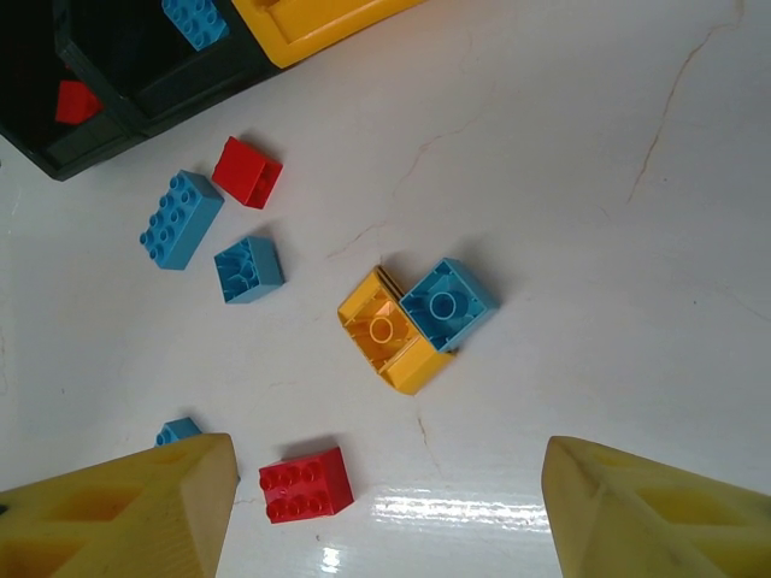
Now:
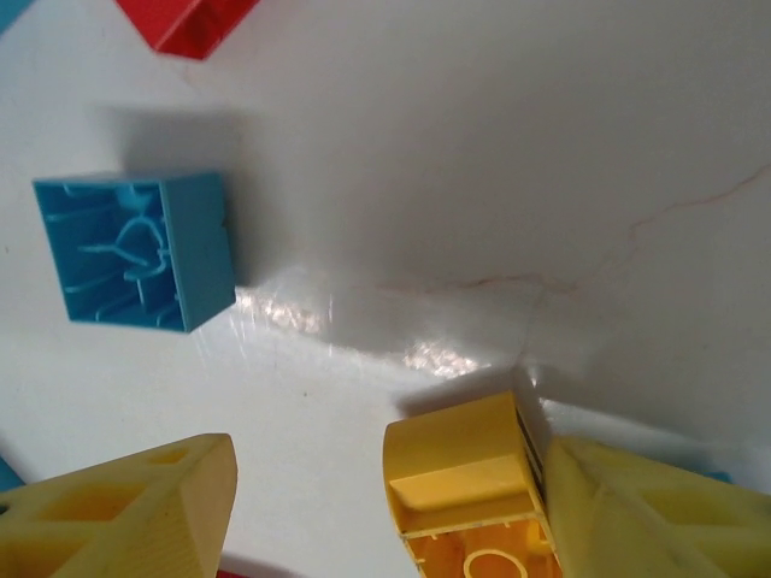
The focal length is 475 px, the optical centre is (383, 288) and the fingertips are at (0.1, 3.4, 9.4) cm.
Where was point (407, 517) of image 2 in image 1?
[344, 320]
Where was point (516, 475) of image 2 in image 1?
[377, 284]
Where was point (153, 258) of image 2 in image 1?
[251, 275]
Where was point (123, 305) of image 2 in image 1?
[242, 292]
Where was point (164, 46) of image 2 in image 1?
[247, 203]
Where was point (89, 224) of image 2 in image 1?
[231, 268]
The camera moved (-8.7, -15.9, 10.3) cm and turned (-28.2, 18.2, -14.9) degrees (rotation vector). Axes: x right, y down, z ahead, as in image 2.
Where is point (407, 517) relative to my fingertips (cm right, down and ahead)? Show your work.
Same point in image 1: (344, 320)
Lens distortion: small
With the camera's turn undone = (344, 320) rotated by (28.2, -18.2, 14.9) degrees = (194, 28)
Parallax in y = 28 - 517 = -489 px
Pixels from centre = 28 - 288 = -260 px
Depth = (focal length * move down - pixels from centre * move ahead) / parallax = (475 * (-15.9) - (-260) * 10.3) / (-489) = (-7552.5 - (-2678)) / (-489) = -4874.5 / (-489) = 10.0 cm
Right of the camera = (x - centre x) * depth / focal length = (407 - 383) * 10.0 / 475 = 0.5 cm
Down from the camera = (y - centre y) * depth / focal length = (517 - 288) * 10.0 / 475 = 4.8 cm
Offset = (right, down, depth) - fingertips = (0.5, 4.8, 10.0) - (0.1, 3.4, 9.4) = (0.4, 1.4, 0.6) cm
Would the fingertips close on that exact spot? maybe
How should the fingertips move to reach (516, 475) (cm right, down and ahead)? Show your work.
Same point in image 1: (377, 284)
Lens distortion: small
With the camera's turn undone = (377, 284) rotated by (28.2, -18.2, 14.9) degrees = (243, -4)
Parallax in y = -4 - 475 = -479 px
Pixels from centre = -4 - 288 = -292 px
Depth = (focal length * move down - pixels from centre * move ahead) / parallax = (475 * (-15.9) - (-292) * 10.3) / (-479) = (-7552.5 - (-3007.6)) / (-479) = -4544.9 / (-479) = 9.5 cm
Right of the camera = (x - centre x) * depth / focal length = (516 - 383) * 9.5 / 475 = 2.7 cm
Down from the camera = (y - centre y) * depth / focal length = (475 - 288) * 9.5 / 475 = 3.7 cm
Offset = (right, down, depth) - fingertips = (2.7, 3.7, 9.5) - (0.1, 3.4, 9.4) = (2.6, 0.3, 0.1) cm
Would the fingertips close on that exact spot? maybe
